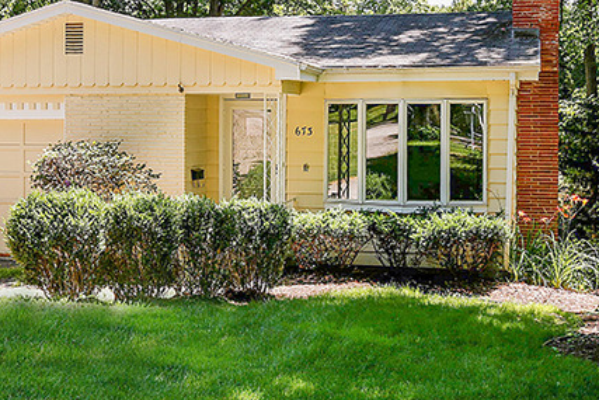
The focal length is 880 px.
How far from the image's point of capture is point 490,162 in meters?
13.5

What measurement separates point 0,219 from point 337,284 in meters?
6.11

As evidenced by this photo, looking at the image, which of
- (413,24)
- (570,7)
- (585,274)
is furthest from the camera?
(570,7)

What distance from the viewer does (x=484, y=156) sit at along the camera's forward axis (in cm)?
1349

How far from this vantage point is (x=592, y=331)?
8699 millimetres

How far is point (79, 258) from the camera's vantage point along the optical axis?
31.5 feet

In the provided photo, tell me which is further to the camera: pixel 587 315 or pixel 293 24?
pixel 293 24

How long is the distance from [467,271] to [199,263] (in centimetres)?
425

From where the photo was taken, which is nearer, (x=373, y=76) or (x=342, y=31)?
(x=373, y=76)

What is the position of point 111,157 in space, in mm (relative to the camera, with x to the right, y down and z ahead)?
(-2689, -601, 12452)

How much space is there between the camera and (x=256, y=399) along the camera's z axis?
6.15 meters

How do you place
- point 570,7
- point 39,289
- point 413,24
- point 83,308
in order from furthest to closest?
point 570,7 > point 413,24 > point 39,289 > point 83,308

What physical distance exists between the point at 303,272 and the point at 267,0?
18896 millimetres

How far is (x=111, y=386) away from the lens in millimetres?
6289

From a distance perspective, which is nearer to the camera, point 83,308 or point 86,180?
point 83,308

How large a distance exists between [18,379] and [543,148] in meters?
9.78

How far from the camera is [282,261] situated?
1010cm

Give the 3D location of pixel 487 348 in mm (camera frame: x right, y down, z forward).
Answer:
(1632, 1293, 7834)

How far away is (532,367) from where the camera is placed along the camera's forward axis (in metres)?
7.24

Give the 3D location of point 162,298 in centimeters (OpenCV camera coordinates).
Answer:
(-153, 109, 975)

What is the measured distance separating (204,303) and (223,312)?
57 cm

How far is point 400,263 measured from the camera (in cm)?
1275

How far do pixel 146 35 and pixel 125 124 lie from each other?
1.37 m
